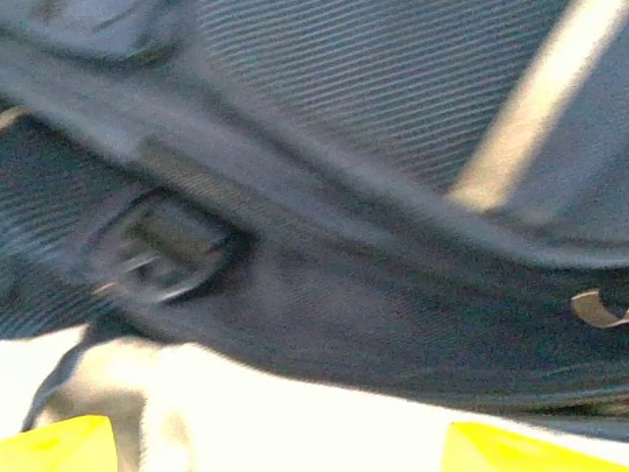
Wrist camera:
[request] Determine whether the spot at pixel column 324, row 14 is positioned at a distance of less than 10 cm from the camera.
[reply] No.
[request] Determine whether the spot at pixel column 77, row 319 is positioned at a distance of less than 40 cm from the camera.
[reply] Yes.
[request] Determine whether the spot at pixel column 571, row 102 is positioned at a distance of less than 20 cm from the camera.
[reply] Yes.
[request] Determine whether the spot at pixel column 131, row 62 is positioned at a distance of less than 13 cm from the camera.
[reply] No.
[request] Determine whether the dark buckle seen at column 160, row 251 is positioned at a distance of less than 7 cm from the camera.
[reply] No.
